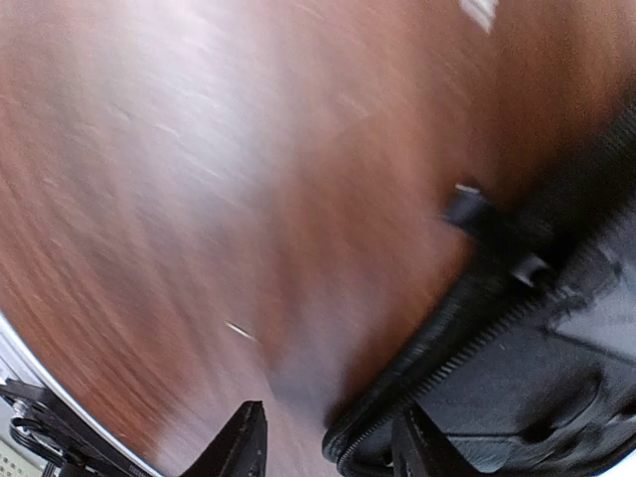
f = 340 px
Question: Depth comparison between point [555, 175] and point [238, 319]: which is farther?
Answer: Probably point [238, 319].

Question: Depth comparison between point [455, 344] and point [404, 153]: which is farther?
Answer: Probably point [455, 344].

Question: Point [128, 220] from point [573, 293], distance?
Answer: ~0.115m

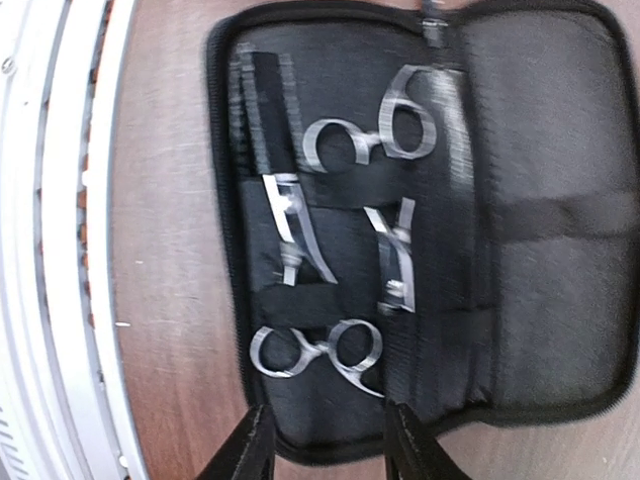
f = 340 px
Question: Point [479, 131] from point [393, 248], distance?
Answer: ~0.068m

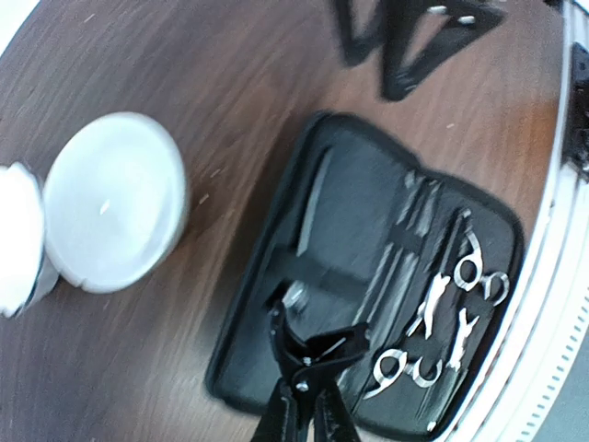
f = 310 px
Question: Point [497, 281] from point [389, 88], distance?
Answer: ~0.183m

